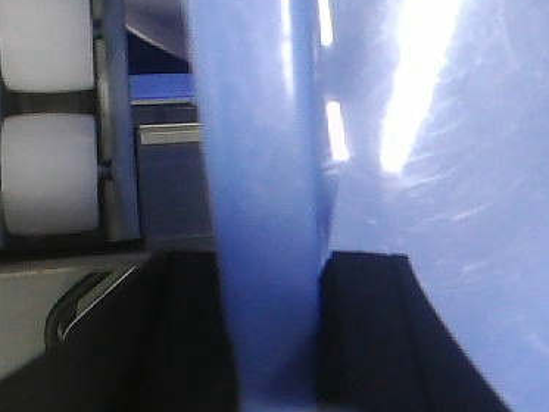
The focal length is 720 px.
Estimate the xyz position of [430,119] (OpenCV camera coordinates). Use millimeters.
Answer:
(37, -21, 173)

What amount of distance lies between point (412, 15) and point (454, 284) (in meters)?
0.07

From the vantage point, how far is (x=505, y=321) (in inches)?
7.97

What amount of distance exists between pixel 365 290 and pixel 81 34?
5.36 inches

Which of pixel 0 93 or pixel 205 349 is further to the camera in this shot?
pixel 0 93

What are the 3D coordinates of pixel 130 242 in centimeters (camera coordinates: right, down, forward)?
(-4.3, 1.1, 21.5)

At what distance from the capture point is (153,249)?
21.6cm

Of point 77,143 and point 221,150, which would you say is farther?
point 77,143

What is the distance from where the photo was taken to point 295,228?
0.09 metres

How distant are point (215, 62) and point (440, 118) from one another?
0.10m

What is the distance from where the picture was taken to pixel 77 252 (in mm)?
209

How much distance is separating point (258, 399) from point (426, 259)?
0.10 m

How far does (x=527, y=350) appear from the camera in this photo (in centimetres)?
20.7

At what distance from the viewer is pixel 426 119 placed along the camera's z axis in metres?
0.17

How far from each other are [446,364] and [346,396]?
1.4 cm

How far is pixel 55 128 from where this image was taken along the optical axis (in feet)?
0.66

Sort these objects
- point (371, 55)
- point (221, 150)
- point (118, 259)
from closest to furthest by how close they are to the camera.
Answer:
1. point (221, 150)
2. point (371, 55)
3. point (118, 259)

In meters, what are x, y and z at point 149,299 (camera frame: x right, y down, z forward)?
(-0.016, 0.012, 0.096)

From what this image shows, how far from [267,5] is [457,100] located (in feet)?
0.33

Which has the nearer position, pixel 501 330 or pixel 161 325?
pixel 161 325

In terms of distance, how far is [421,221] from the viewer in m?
0.18

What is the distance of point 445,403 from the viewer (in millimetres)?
78

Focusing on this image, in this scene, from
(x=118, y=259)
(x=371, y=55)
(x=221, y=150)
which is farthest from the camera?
(x=118, y=259)
